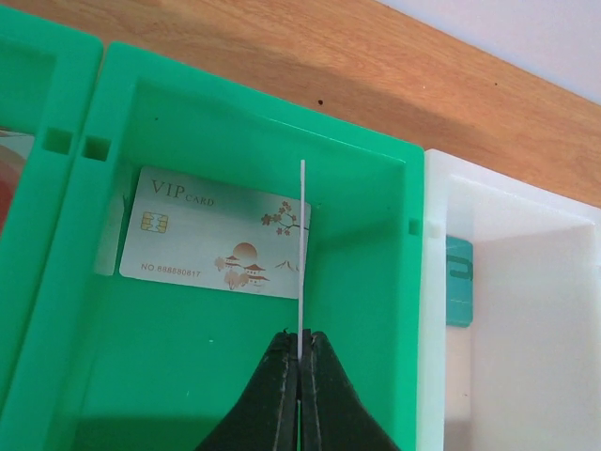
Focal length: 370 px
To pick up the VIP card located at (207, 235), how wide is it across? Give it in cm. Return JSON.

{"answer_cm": 5.3}

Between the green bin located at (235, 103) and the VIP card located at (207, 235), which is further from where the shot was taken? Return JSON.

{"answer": "VIP card"}

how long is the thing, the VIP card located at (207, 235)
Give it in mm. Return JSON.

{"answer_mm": 85}

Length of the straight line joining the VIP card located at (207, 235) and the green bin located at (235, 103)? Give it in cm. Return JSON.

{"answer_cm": 8.0}

